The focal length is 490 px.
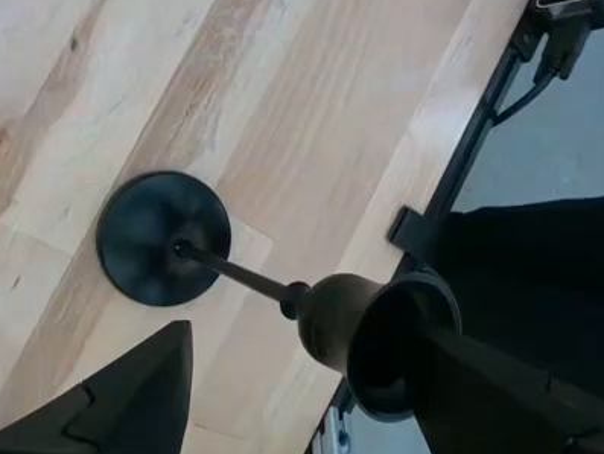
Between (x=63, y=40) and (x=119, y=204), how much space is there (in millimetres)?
76

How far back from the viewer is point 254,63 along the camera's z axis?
261 mm

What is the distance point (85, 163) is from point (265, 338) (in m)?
0.140

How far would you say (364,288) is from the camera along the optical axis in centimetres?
11.3

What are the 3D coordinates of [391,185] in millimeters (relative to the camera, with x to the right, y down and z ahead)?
(55, -26, 320)

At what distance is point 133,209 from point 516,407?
19.4cm

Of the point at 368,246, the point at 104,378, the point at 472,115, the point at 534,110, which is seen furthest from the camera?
the point at 534,110

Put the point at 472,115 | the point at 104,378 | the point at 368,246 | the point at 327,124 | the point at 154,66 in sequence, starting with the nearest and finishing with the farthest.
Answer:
the point at 104,378 → the point at 154,66 → the point at 327,124 → the point at 368,246 → the point at 472,115

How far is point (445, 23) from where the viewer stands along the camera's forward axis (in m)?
0.326

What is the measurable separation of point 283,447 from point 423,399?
0.235 m

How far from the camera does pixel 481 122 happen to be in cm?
35.5

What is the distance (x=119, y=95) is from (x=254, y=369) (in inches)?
6.59

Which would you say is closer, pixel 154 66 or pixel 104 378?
pixel 104 378

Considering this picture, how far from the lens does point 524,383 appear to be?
0.245 ft

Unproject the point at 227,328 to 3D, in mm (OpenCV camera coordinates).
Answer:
(-42, 57, 271)

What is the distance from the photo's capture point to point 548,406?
2.66 inches

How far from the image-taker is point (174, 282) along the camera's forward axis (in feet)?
0.784

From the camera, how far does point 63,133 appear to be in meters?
0.214

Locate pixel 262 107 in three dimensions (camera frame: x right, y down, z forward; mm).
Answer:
(-22, -64, 266)

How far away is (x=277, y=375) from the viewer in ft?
0.963

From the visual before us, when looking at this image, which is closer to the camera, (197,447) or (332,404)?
(197,447)

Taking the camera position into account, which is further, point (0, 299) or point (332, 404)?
point (332, 404)

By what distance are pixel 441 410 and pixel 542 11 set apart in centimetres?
34.6
